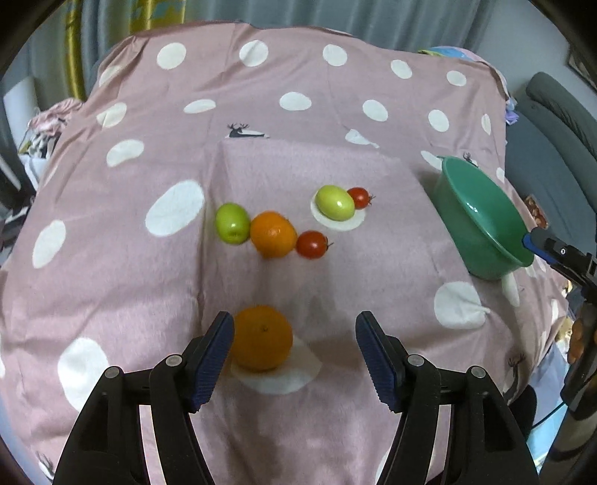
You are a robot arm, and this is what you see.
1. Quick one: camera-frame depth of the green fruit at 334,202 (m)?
0.239 metres
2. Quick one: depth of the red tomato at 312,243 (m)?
0.211 metres
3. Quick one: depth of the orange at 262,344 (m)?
0.136 metres
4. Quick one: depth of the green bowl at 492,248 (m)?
0.191 metres
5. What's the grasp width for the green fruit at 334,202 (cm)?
4.6 centimetres
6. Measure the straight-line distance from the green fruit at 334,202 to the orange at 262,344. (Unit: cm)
16.5 centimetres
